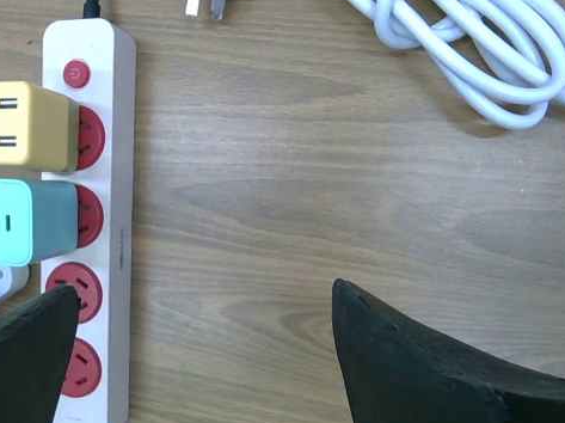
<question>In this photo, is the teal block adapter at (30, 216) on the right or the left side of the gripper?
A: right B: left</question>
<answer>B</answer>
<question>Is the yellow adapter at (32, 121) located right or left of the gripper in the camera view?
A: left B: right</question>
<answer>A</answer>
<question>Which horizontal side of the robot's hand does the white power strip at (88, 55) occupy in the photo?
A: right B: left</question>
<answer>B</answer>
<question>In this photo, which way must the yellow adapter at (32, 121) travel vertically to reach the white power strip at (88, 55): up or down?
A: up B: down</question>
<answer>A</answer>
